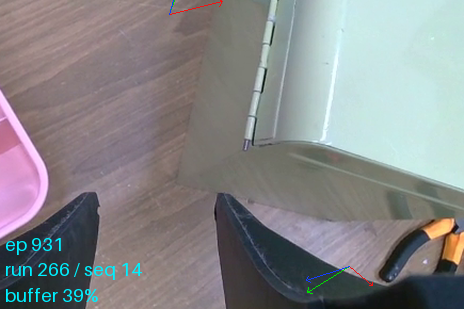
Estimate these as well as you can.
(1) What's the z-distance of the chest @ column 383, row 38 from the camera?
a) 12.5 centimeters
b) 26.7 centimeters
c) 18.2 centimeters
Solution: c) 18.2 centimeters
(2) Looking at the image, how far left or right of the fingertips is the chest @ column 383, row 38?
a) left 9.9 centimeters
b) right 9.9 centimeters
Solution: b) right 9.9 centimeters
